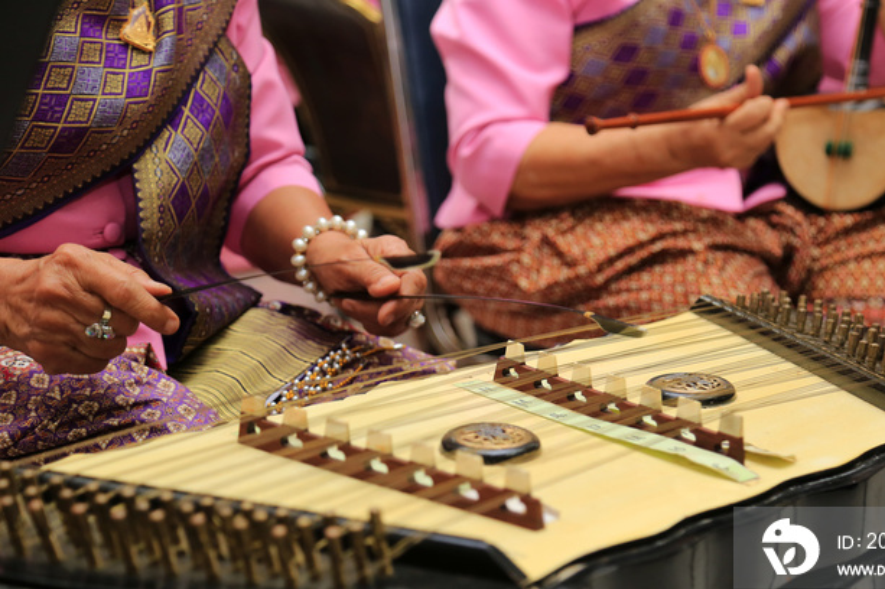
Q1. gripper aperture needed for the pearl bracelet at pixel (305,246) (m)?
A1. 0.06 meters

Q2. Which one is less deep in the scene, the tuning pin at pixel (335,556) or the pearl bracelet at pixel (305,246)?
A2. the tuning pin

